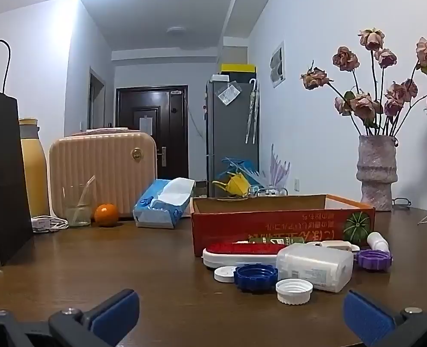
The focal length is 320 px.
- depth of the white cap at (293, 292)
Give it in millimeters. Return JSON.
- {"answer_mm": 314}
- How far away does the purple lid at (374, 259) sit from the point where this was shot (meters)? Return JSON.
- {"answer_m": 0.385}
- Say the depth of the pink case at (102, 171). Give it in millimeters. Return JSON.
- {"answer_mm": 827}
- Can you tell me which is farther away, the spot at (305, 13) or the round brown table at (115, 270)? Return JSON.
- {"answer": "spot at (305, 13)"}
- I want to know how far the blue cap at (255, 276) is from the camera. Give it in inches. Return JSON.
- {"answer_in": 14.7}
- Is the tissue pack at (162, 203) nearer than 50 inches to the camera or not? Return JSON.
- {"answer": true}
